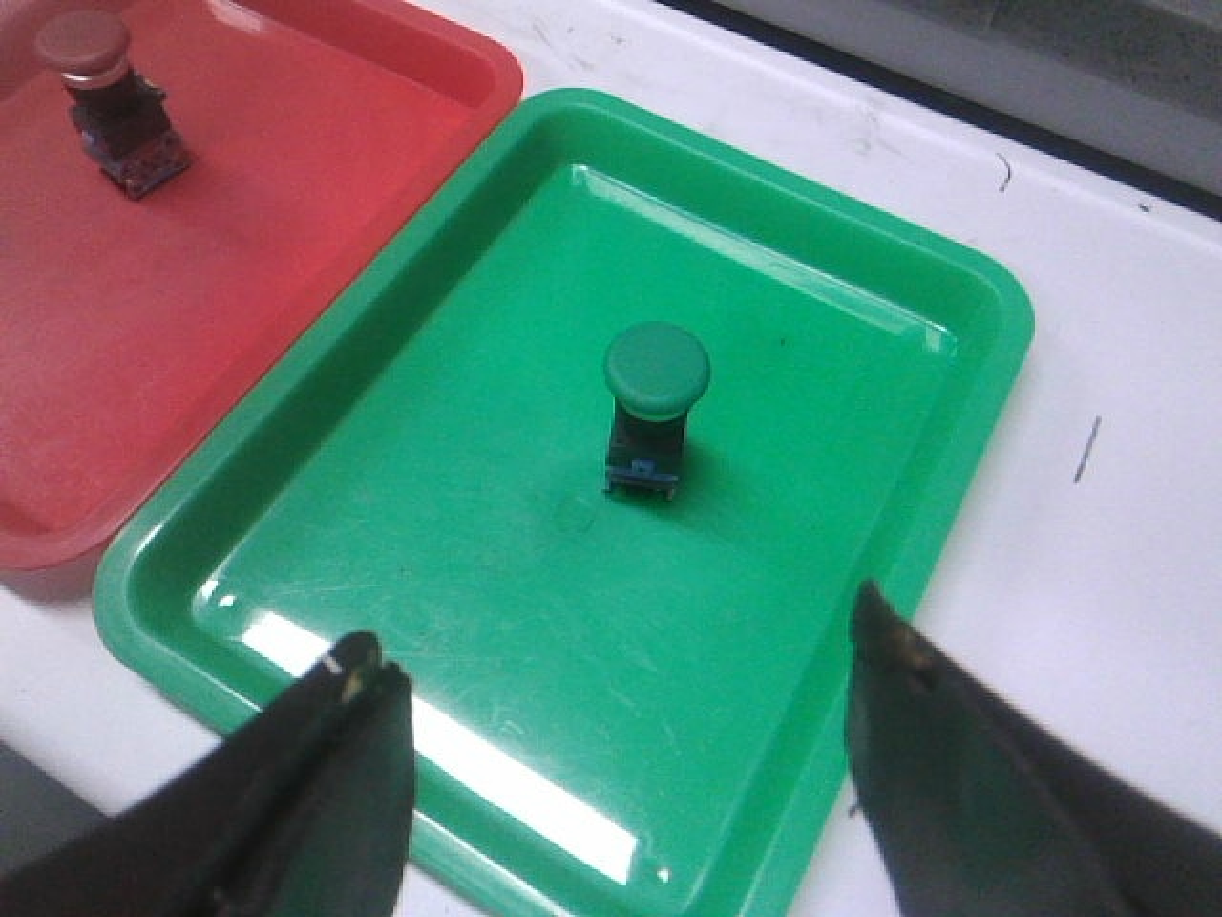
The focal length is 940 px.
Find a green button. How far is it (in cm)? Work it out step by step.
Pixel: (655, 363)
Edge pixels: (620, 334), (692, 405)
Size in the image = √((692 − 620)² + (405 − 334)²) = 101 px
True size ≈ 3.7 cm
Distance = focal length × true size / size in the image = 940 × 3.7 / 101 = 34.4 cm
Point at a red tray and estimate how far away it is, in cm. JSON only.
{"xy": [325, 115], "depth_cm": 48.4}
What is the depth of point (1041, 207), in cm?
47.7
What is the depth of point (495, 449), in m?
0.392
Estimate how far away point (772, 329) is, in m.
0.429
